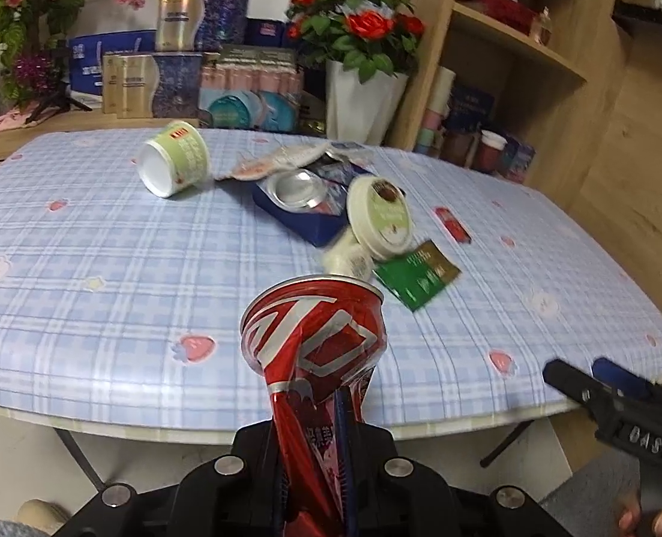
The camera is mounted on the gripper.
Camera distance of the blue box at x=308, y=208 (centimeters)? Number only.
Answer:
33
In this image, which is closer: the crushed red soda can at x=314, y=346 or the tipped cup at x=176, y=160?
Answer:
crushed red soda can
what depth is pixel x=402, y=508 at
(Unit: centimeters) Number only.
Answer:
6
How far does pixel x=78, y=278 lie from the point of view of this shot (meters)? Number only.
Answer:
0.27
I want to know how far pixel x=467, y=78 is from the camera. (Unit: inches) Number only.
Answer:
38
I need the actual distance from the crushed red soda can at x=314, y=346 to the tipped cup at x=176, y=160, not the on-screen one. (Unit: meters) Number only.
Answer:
0.33
